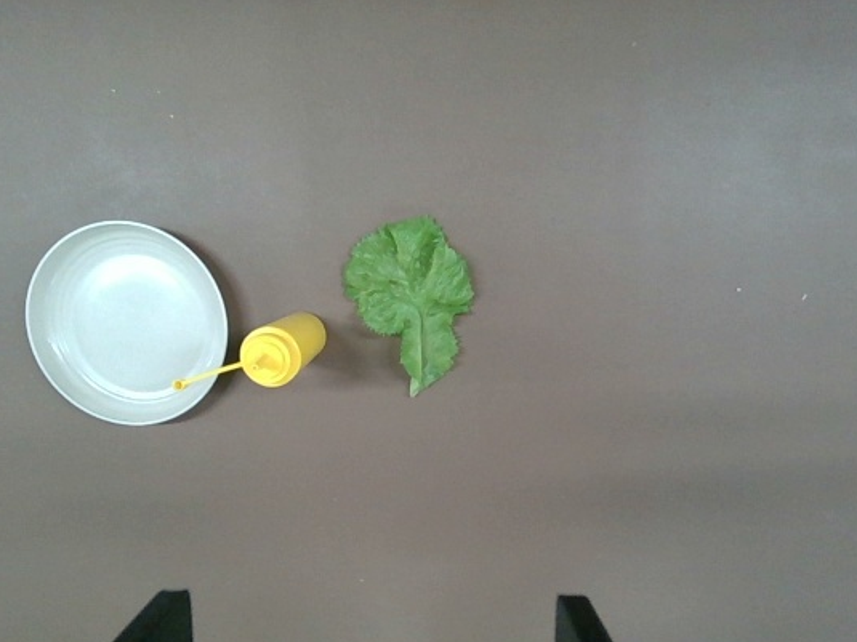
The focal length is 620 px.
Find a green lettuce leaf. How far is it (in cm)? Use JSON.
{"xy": [415, 293], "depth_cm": 59.4}
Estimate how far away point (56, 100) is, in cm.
58.2
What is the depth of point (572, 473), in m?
0.644
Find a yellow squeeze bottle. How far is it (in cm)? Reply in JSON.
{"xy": [281, 348], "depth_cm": 47.4}
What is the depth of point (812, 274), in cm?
59.9
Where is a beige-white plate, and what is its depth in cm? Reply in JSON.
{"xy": [125, 321], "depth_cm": 61.7}
